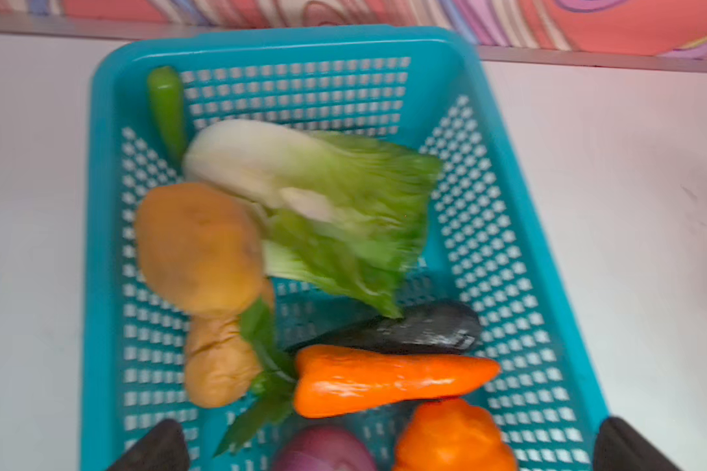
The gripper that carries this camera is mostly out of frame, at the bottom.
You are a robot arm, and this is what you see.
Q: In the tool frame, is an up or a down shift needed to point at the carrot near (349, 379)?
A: down
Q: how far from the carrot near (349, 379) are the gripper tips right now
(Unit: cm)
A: 17.9 centimetres
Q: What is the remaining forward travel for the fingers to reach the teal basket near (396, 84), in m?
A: 0.298 metres
